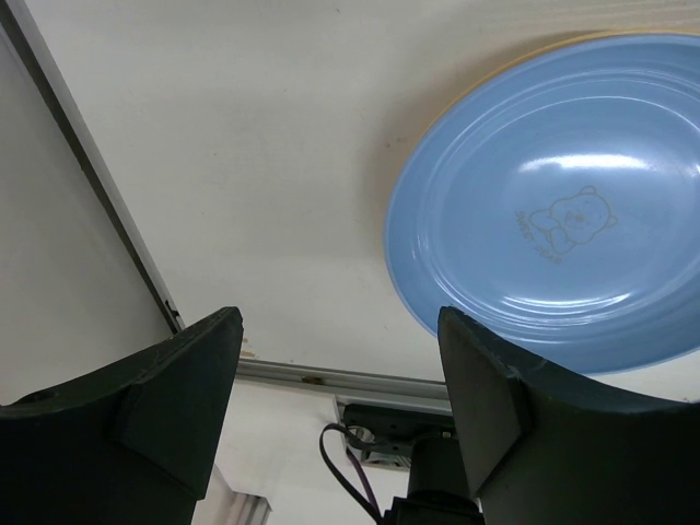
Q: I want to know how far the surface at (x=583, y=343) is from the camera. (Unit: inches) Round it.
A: around 11 inches
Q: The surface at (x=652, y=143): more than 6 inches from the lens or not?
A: yes
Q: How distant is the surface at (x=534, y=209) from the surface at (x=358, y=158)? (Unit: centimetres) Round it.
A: around 10 centimetres
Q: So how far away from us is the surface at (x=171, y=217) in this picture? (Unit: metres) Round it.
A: around 0.31 metres
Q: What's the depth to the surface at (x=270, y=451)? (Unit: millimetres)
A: around 504 millimetres
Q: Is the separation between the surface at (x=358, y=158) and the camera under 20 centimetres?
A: no
